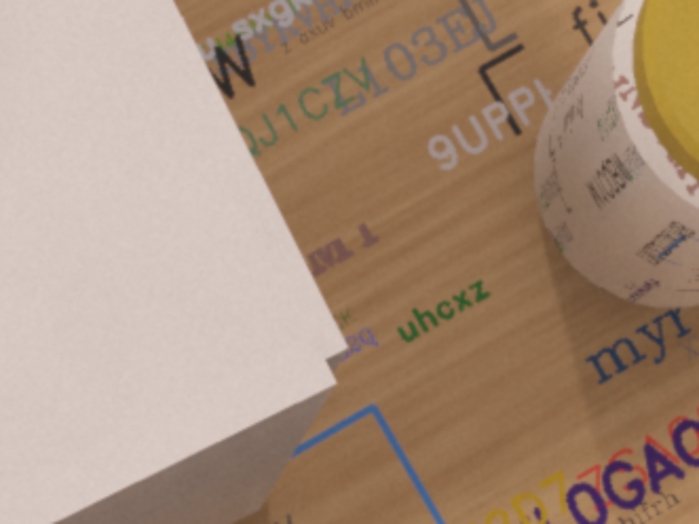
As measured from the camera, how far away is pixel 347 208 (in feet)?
2.054

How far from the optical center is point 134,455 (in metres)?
0.339

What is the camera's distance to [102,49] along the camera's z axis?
0.348 m

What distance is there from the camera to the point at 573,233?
0.600 meters

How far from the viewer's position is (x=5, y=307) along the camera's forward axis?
0.341 meters

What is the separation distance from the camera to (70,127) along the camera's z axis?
1.135 ft
